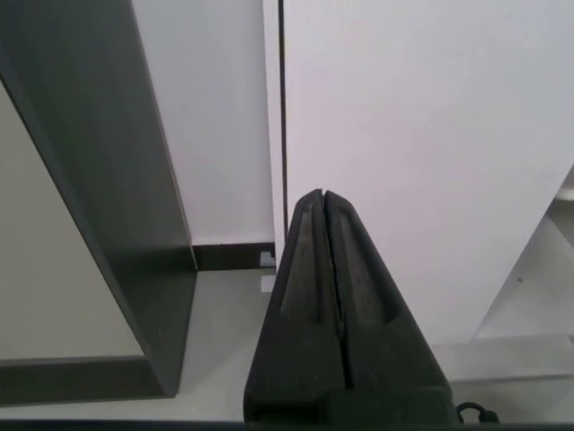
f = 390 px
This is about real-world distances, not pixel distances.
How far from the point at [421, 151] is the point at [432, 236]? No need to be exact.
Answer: 11 cm
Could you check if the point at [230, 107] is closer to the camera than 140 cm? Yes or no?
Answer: yes
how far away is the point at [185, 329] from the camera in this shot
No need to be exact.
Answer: 69 cm
